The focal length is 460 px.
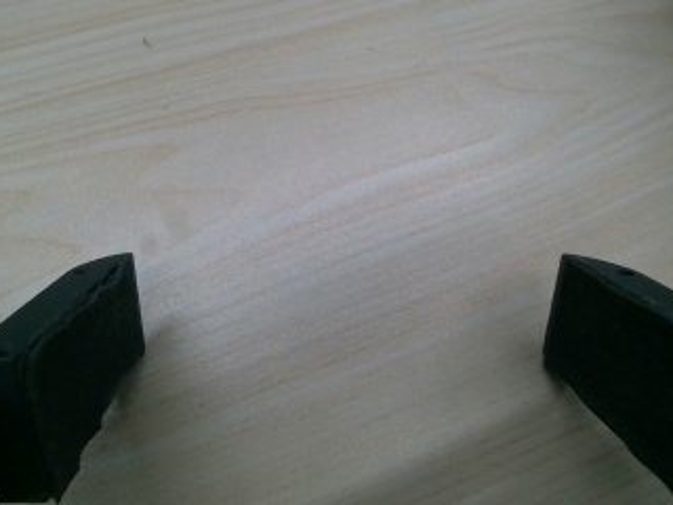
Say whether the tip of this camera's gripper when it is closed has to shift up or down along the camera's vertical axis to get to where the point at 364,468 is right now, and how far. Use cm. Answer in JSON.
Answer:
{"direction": "down", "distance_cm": 3.5}

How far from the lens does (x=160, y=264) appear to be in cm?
10.7

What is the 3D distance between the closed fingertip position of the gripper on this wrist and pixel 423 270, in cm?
2.0

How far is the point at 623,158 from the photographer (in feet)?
0.421

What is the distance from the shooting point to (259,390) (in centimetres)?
9.5

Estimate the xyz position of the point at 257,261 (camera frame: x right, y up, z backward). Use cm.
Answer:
(-1.9, -0.2, -10.9)

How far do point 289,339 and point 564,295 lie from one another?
0.055 meters

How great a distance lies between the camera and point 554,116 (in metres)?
0.134

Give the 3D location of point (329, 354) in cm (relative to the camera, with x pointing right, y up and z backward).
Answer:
(-0.2, -2.2, -10.0)

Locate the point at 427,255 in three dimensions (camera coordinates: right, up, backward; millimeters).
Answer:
(22, -1, -112)

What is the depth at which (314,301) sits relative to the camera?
10.5 centimetres

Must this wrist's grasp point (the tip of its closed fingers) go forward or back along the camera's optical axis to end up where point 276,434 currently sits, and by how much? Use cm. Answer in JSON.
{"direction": "back", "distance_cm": 2.2}

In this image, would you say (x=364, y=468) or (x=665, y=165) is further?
(x=665, y=165)

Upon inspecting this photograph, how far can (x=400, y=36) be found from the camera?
0.147m

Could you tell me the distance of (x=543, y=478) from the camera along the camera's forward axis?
0.299 ft

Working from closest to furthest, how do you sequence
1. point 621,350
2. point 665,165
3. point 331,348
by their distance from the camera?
point 621,350 → point 331,348 → point 665,165

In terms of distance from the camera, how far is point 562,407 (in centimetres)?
9.8

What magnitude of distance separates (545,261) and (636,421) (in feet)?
0.149

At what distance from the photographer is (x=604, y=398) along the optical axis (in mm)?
80

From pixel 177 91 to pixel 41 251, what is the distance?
60 millimetres

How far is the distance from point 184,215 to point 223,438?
5.5 centimetres

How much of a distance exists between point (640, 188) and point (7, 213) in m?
0.164

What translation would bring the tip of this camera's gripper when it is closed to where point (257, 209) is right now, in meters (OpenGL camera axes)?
(-0.021, 0.019, -0.002)

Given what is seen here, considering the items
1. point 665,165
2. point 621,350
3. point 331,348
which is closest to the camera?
point 621,350

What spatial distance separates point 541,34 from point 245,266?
12.1 cm

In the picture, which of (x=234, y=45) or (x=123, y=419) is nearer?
(x=123, y=419)

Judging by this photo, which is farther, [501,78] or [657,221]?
[501,78]
